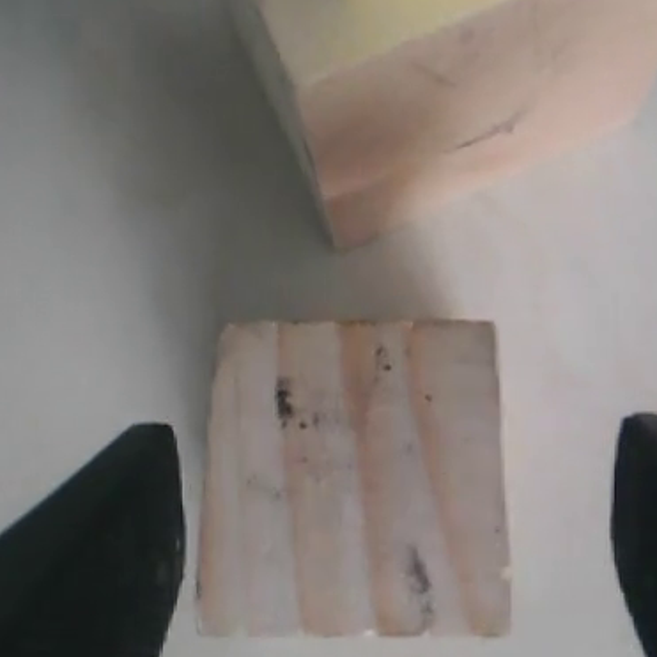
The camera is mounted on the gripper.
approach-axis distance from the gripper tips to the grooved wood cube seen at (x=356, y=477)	2.0 centimeters
